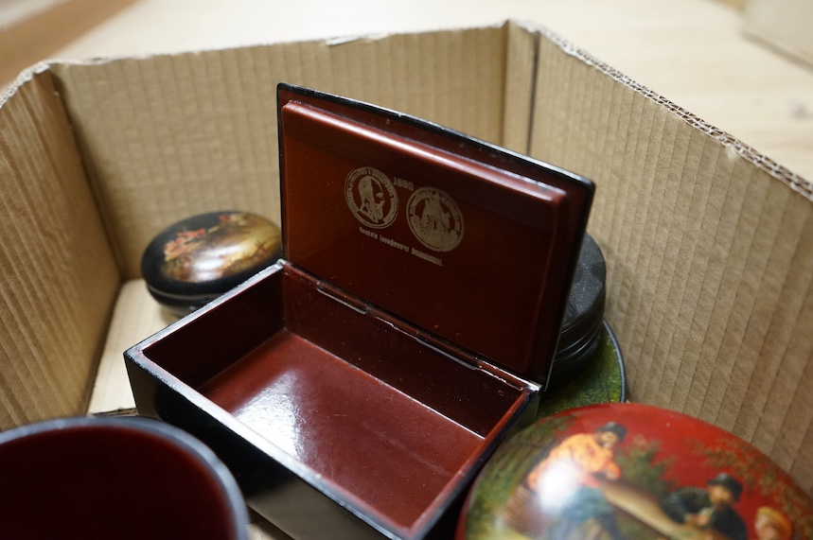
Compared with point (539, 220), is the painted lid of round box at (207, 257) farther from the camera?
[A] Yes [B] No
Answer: [A]
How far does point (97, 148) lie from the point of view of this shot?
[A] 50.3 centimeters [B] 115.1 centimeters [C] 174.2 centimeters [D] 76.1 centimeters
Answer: [A]
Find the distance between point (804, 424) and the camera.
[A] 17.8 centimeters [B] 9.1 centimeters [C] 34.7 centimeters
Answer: [C]
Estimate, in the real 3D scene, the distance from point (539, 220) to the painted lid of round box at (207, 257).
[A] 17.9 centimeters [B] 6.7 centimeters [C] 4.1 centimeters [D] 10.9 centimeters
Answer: [A]
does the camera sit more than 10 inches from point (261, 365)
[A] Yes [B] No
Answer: [A]
